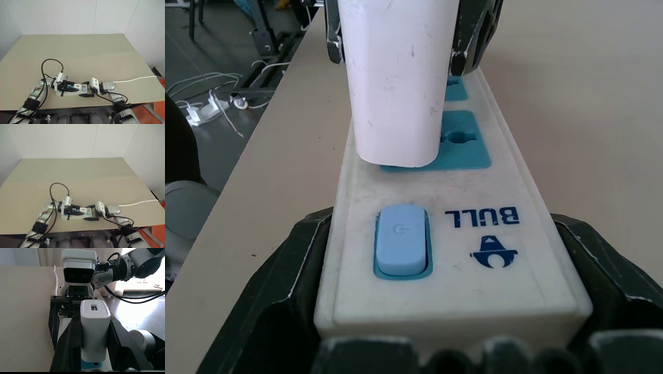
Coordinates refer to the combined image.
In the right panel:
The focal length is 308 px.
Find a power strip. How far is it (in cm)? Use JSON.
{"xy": [476, 264], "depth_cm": 6.8}
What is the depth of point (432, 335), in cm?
6.3
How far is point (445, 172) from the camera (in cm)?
8.7
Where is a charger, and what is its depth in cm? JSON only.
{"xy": [399, 77], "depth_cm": 6.6}
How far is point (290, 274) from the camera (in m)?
0.063
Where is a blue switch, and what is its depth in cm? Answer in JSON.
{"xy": [401, 237], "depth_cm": 6.7}
